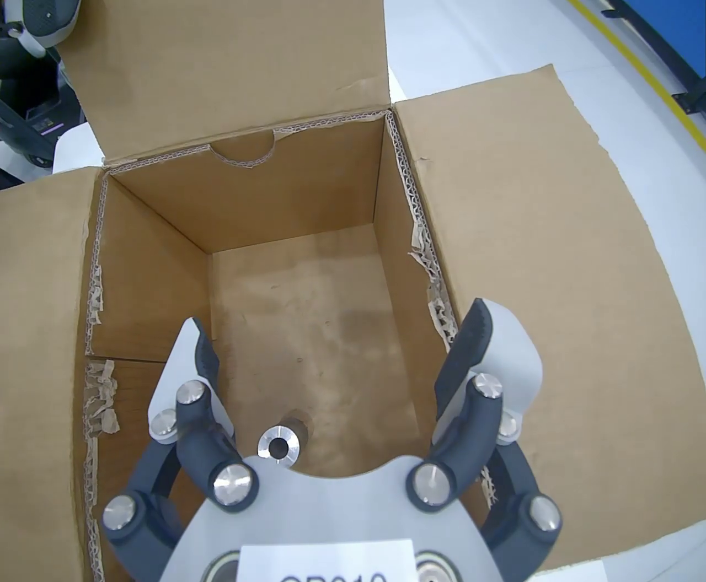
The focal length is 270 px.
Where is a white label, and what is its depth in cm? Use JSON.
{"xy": [325, 562], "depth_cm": 5.0}
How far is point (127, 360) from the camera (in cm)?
19.3
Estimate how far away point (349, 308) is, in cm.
30.9
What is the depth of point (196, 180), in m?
0.218
